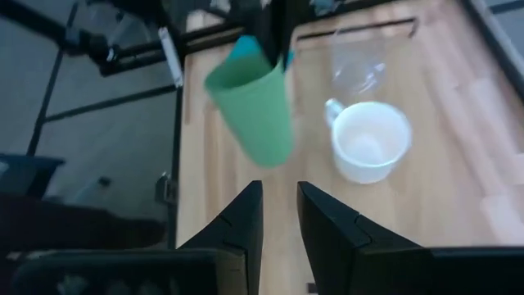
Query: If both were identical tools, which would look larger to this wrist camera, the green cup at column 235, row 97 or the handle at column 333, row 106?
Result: the green cup
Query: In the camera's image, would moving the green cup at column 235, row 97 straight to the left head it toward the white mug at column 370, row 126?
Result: no
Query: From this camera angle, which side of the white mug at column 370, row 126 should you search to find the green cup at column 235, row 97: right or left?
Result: left
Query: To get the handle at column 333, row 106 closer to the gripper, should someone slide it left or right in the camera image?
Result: left
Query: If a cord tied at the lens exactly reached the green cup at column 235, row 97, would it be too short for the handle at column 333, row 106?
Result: yes
